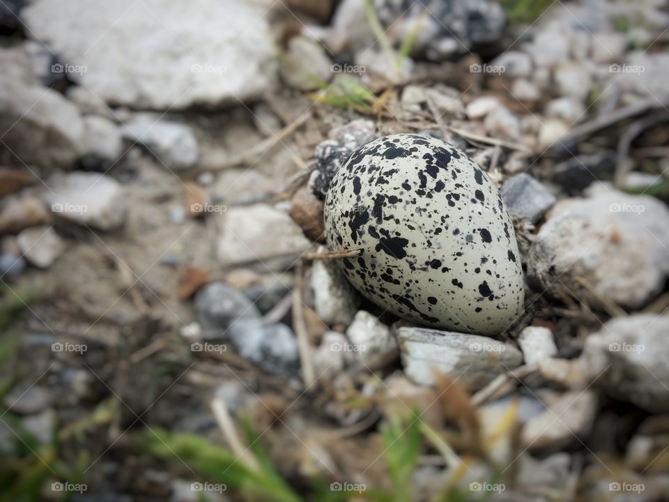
How much distance separates the camera from the thin stick seen at 302,330 in metres?
=> 0.130
What's the z-distance of the gray rock seen at 454,357 from the camera in metres?
=> 0.117
Measure how far the gray rock seen at 454,357 and the speckled egg seen at 426,234 are from each other. Use metres.
=> 0.019
So how far is the thin stick seen at 302,330 from the spot at pixel 159,277 in metres?
=> 0.031
What's the z-distance of the speckled egg from the camera in metres?
=> 0.117
Estimate the camera's range to the spot at pixel 291,305. Use metres.
=> 0.134
